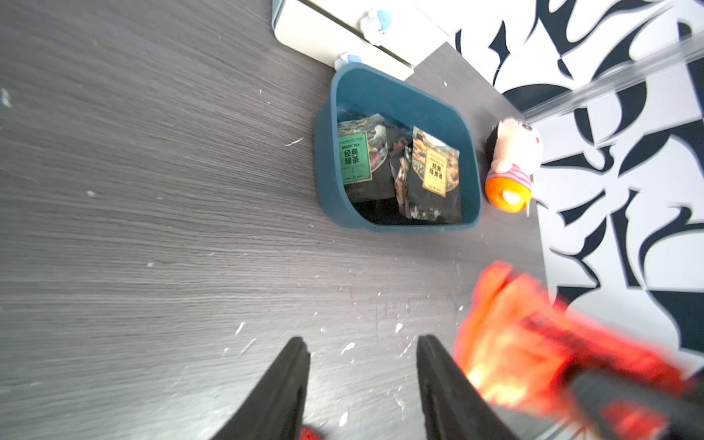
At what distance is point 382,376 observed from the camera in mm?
278

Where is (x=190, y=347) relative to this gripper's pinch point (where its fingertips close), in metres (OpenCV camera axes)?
(-0.124, 0.044, 0.089)

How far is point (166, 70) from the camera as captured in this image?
8.12 inches

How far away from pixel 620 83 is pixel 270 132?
0.862 meters

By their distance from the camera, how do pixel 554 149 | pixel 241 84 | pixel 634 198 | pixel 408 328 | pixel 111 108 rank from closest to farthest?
1. pixel 111 108
2. pixel 241 84
3. pixel 408 328
4. pixel 634 198
5. pixel 554 149

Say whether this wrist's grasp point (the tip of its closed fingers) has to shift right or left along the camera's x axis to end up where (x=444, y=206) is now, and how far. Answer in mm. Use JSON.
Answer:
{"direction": "right", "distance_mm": 105}

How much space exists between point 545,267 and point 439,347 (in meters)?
0.696

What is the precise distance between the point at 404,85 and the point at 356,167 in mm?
116

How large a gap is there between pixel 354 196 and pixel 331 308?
112 mm

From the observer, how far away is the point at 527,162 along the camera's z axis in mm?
465

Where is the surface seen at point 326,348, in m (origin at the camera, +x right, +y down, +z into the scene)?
(-0.030, 0.127, 0.246)

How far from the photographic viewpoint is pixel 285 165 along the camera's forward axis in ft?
0.832

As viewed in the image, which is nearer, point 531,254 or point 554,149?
point 531,254

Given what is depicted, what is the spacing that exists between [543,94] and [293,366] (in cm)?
90.0

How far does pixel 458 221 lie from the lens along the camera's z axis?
1.018ft

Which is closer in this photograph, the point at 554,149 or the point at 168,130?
the point at 168,130

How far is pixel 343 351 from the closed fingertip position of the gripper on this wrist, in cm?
18.2

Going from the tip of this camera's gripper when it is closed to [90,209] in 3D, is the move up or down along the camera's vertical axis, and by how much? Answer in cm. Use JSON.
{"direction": "up", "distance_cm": 5.3}

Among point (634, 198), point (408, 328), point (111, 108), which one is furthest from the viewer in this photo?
point (634, 198)

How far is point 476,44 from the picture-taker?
568 mm

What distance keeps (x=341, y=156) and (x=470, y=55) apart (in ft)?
1.747

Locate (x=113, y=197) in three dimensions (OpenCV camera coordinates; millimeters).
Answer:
(-172, -10, 174)

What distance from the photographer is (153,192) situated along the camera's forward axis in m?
0.187

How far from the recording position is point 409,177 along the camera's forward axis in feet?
0.908

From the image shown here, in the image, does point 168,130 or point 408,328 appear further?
point 408,328

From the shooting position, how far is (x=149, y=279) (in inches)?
6.99

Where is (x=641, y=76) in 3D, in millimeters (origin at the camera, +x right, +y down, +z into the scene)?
(683, -307, 586)
